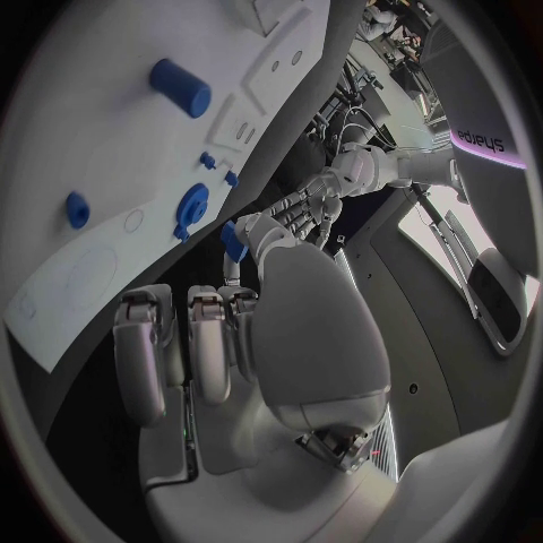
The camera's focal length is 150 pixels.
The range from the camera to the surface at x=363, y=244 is 252.0 centimetres.
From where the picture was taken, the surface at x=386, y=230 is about 212.8 centimetres away.
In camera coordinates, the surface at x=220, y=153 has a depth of 18.5 centimetres.
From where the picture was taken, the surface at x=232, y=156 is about 22.7 centimetres away.
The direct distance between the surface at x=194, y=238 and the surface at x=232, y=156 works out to 17.0 centimetres.
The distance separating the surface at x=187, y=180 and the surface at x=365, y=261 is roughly 279.1 centimetres.
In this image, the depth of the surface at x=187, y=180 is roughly 16.0 centimetres.
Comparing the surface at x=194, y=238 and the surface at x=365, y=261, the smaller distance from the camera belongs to the surface at x=194, y=238.
